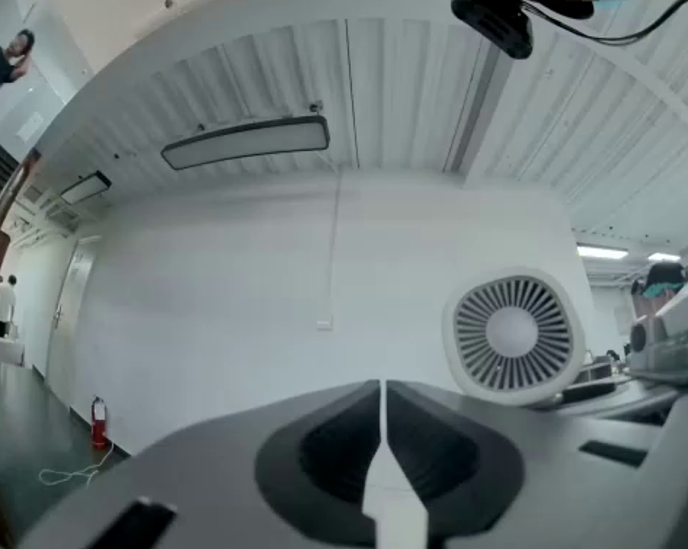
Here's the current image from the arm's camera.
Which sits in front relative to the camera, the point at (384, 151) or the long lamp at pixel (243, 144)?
the long lamp at pixel (243, 144)

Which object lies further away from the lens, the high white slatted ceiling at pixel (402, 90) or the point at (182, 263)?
the point at (182, 263)

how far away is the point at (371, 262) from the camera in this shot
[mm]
1396mm

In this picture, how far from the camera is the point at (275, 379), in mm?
1207mm

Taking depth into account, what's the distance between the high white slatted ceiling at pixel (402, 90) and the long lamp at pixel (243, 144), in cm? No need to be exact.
100cm

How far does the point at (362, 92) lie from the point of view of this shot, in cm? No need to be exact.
112cm

